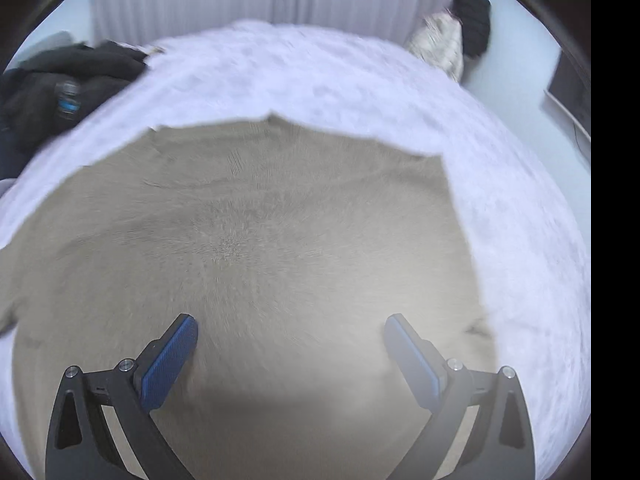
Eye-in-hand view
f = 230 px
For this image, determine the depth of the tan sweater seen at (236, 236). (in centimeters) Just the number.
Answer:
14.0
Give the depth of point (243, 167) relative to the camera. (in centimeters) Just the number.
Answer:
16.7
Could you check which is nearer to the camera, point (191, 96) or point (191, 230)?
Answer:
point (191, 230)
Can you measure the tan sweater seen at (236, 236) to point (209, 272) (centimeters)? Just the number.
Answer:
2.9
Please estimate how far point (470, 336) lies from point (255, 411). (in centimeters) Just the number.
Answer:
14.6
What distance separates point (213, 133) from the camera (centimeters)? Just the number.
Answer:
18.7
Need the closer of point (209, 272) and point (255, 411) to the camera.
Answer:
point (255, 411)
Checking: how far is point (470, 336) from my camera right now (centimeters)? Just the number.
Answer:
11.3
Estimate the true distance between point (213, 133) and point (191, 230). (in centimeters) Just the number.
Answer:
11.0
